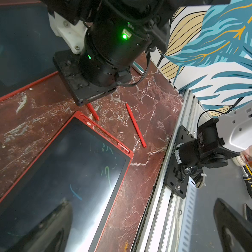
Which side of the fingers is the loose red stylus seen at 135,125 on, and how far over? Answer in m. Left by 0.018 m
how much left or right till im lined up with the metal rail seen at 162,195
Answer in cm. Right by 4.6 cm
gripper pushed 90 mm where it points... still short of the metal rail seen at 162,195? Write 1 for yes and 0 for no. 1
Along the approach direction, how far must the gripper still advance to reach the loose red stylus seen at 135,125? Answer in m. ~0.253 m
